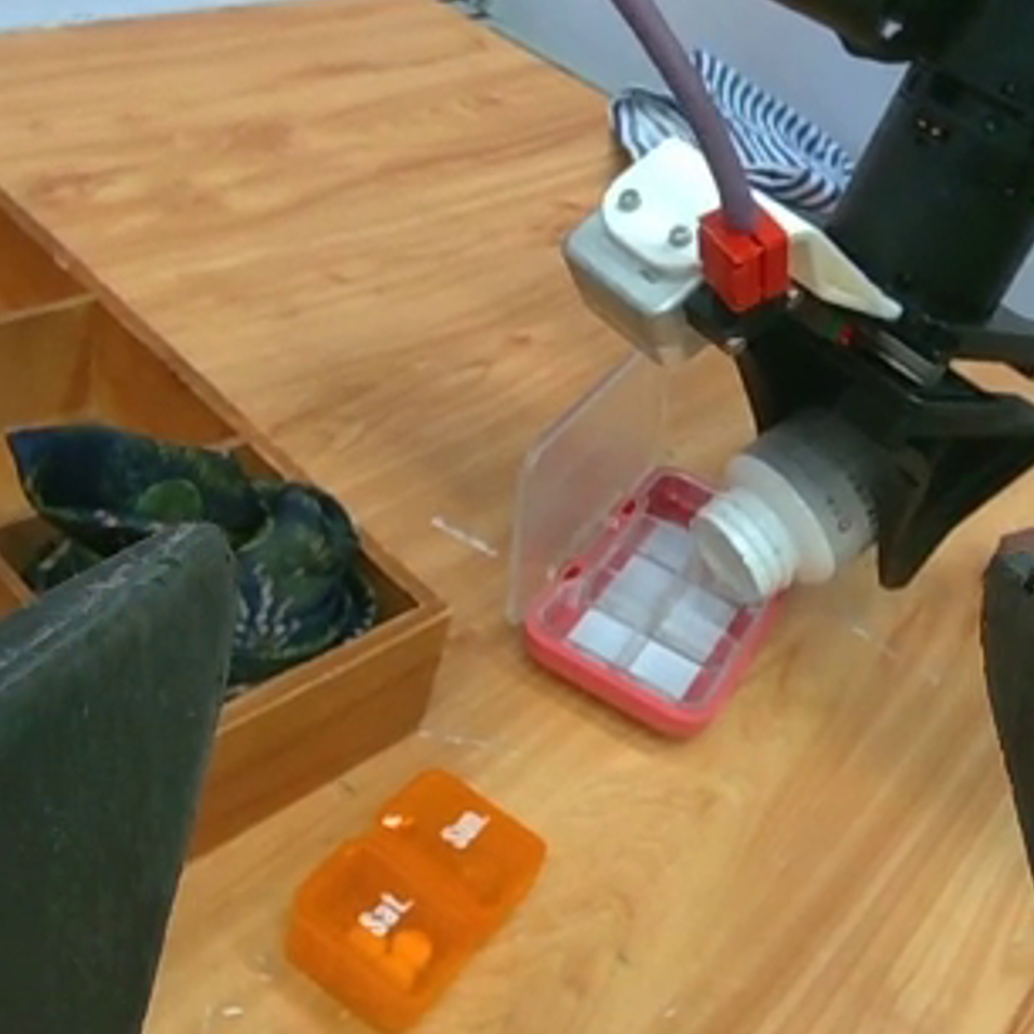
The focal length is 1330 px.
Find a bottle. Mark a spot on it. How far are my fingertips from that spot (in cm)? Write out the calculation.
Where the fingertips would meet: at (595, 568), depth ≈ 14.9 cm
Bottle: at (789, 518), depth ≈ 41.5 cm
Ahead = object depth − fingertip depth = 41.5 − 14.9 = 26.6 cm
Right of the fingertips ≈ 5.9 cm
Down from the fingertips ≈ 1.7 cm
Distance = √(ahead² + right² + down²) = √(26.6² + 5.9² + 1.7²) = 27.3 cm
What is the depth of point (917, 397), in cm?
34.6
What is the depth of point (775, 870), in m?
0.38
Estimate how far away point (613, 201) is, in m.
0.34
